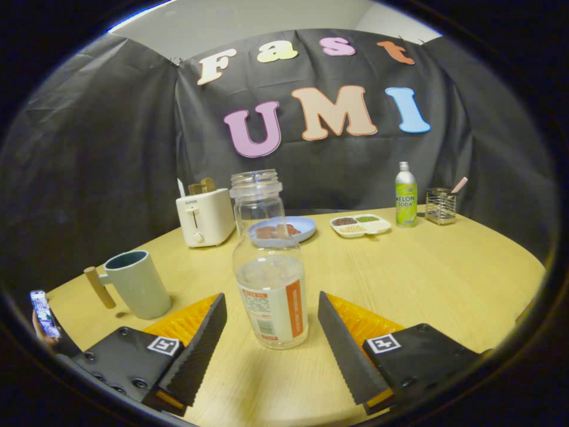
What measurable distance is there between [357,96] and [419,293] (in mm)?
905

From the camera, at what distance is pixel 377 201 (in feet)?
2.59

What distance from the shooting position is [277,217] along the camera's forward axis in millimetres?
132

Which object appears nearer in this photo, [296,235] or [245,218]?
[245,218]

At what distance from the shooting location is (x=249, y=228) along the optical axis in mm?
130

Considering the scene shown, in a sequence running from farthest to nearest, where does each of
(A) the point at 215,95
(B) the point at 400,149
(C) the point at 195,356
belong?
1. (A) the point at 215,95
2. (B) the point at 400,149
3. (C) the point at 195,356

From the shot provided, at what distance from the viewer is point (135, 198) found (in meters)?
0.68

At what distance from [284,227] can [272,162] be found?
30.92 inches

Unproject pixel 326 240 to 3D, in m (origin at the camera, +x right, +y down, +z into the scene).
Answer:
(0.104, 0.075, 0.462)

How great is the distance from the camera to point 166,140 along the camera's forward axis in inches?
35.18

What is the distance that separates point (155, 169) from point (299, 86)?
0.86 meters

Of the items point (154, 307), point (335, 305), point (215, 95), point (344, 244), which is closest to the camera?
point (335, 305)

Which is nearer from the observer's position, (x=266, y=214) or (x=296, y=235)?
(x=266, y=214)

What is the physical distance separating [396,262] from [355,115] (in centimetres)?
74.2

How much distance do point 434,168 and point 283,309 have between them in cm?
86.5

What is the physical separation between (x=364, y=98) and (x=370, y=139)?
0.24m

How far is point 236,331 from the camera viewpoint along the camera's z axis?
190 mm

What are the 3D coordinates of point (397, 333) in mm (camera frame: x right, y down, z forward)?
(57, 67, 66)

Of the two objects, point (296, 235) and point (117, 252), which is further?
point (117, 252)

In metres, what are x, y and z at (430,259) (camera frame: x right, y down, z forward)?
(0.277, 0.095, 0.281)

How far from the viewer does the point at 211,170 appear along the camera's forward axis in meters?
0.96

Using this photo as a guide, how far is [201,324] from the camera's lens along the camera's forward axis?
0.09m

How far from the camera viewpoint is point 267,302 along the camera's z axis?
131 mm
